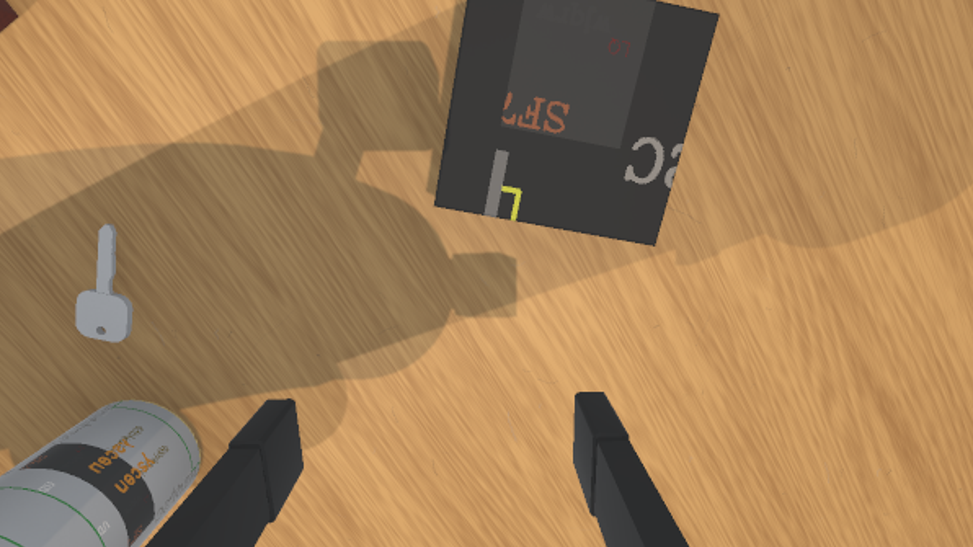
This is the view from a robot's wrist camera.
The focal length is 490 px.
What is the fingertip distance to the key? 17.6 cm
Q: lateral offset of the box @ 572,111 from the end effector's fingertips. right: 4.0 cm
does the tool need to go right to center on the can no
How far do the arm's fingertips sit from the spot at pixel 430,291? 10.4 cm
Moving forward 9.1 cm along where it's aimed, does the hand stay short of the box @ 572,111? no
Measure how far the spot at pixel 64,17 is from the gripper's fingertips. 20.8 cm
